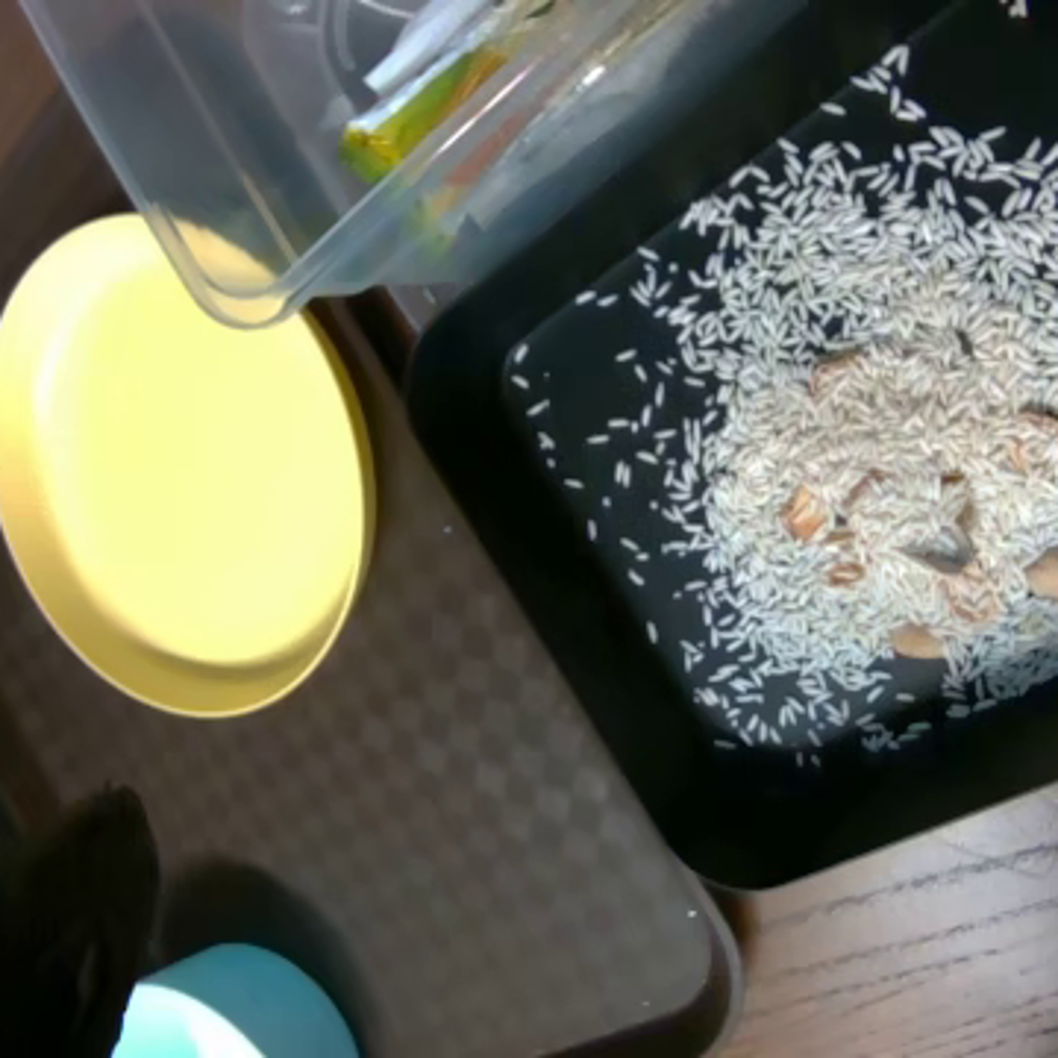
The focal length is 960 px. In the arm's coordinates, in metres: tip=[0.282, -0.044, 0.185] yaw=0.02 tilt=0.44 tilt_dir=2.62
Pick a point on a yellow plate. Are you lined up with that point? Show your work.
Yellow plate: pixel (180, 459)
Spot straight below the gripper: (870, 522)
Offset right in the image: about -0.259 m
Offset up in the image: about 0.003 m
Image right, in the arm's axes = (cos(yaw), sin(yaw)) = (cos(0.02), sin(0.02)) = (1.000, 0.020)
Image up, in the arm's axes = (-sin(yaw), cos(yaw)) = (-0.020, 1.000)
Move = offset right * image right + offset up * image up = -0.259 * (1.000, 0.020) + 0.003 * (-0.020, 1.000) = (-0.259, -0.002) m
New position = tip + move = (0.282, -0.044) + (-0.259, -0.002) = (0.023, -0.046) m
Length of the move = sqrt((-0.259)^2 + (-0.002)^2) = 0.259 m
Lined up (within 0.02 m)? 0.259 >= 0.02, so no
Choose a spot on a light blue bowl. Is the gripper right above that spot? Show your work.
Light blue bowl: pixel (230, 1003)
Spot straight below the gripper: (870, 522)
Offset right in the image: about -0.223 m
Offset up in the image: about -0.200 m
Image right, in the arm's axes = (cos(yaw), sin(yaw)) = (cos(0.02), sin(0.02)) = (1.000, 0.020)
Image up, in the arm's axes = (-sin(yaw), cos(yaw)) = (-0.020, 1.000)
Move = offset right * image right + offset up * image up = -0.223 * (1.000, 0.020) + (-0.200) * (-0.020, 1.000) = (-0.219, -0.204) m
New position = tip + move = (0.282, -0.044) + (-0.219, -0.204) = (0.063, -0.248) m
Length of the move = sqrt((-0.219)^2 + (-0.204)^2) = 0.299 m
Lined up (within 0.02 m)? 0.299 >= 0.02, so no
